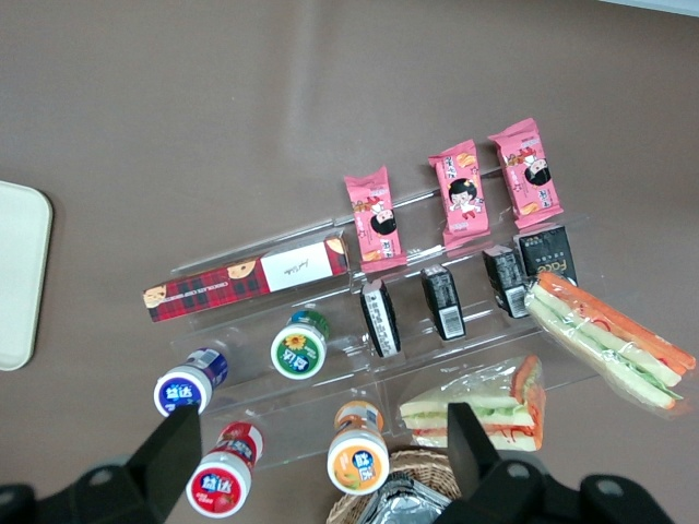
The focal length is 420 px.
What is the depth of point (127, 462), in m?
0.107
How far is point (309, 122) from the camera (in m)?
0.565
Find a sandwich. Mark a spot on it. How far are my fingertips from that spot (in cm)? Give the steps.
Where the fingertips would meet: at (327, 407), depth ≈ 15.5 cm
Sandwich: at (637, 360), depth ≈ 34.9 cm
Forward = object depth - fingertip depth = 34.9 - 15.5 = 19.4 cm
Right of the fingertips ≈ 24.6 cm
Down from the fingertips ≈ 2.9 cm
Total distance = √(forward² + right² + down²) = √(19.4² + 24.6² + 2.9²) = 31.5 cm
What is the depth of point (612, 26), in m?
0.542
